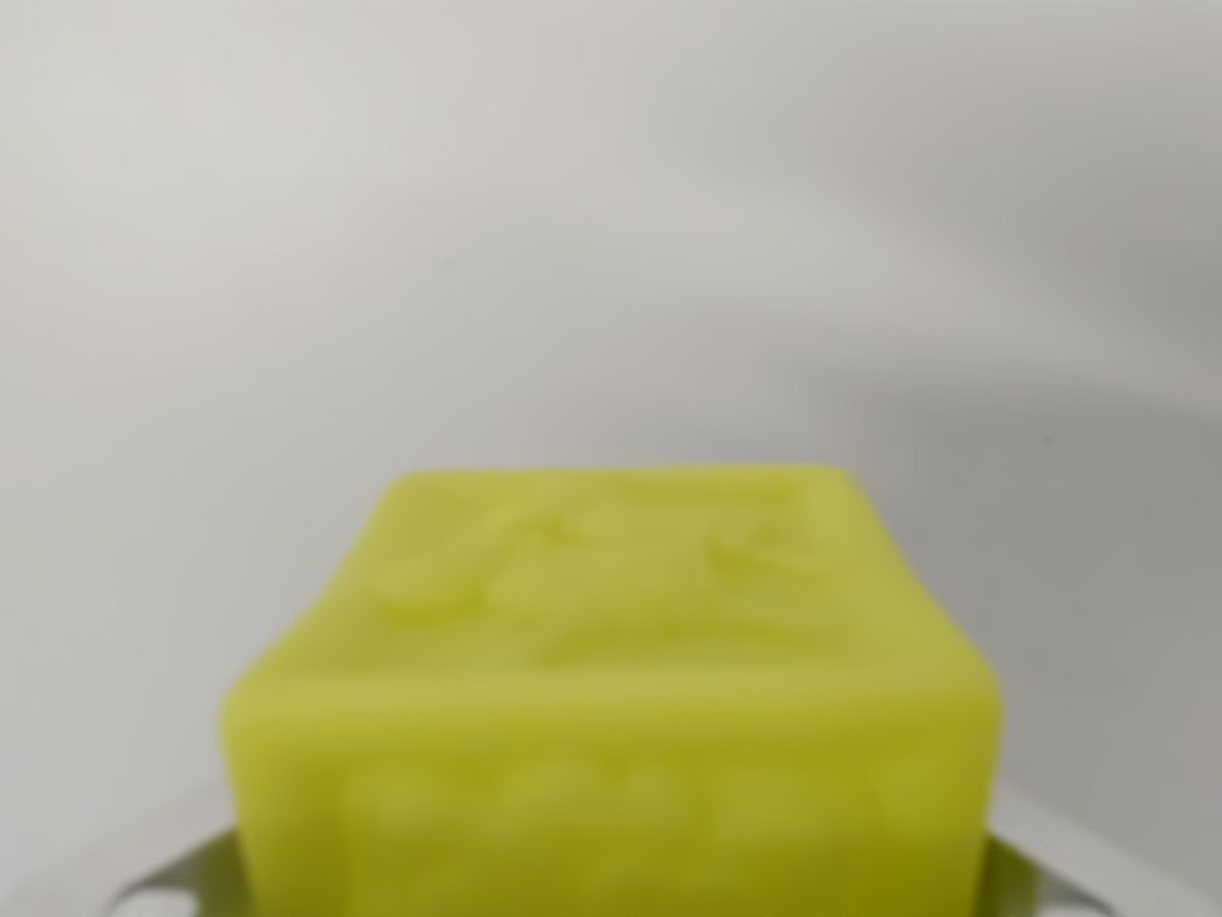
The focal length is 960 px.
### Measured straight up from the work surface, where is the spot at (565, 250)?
Around 0.0in

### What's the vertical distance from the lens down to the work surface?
Around 8.8in

